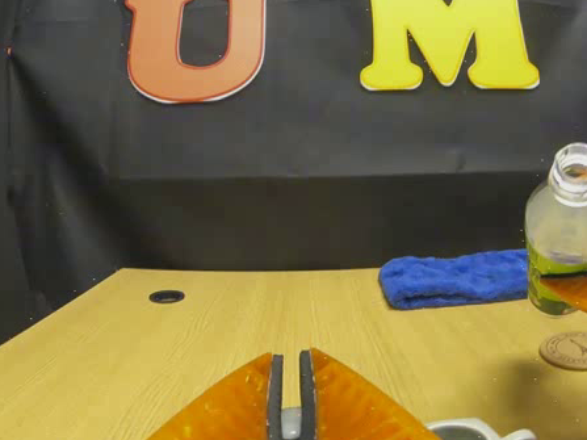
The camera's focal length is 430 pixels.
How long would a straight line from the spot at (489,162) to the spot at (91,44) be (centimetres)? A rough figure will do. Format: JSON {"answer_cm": 78}
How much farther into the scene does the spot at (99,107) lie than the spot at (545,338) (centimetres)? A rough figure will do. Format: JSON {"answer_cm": 32}
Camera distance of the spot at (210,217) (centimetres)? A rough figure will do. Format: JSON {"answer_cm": 70}
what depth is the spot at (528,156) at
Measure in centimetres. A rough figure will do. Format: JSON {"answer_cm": 64}
